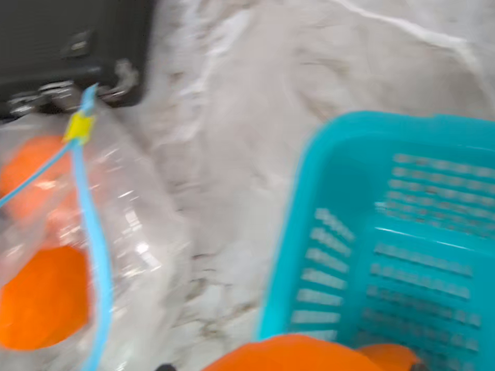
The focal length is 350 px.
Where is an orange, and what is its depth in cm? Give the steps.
Pixel: (38, 308)
Edges: (17, 274), (72, 333)
Size in pixels = sqrt((72 - 17)^2 + (333 - 274)^2) = 81 px
Physical size: about 6.0 cm
Depth = focal length * physical size / size in pixels = 350 * 6.0 / 81 = 25.9 cm
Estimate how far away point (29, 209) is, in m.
0.276
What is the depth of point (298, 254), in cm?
17.7
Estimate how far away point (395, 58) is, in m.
0.313
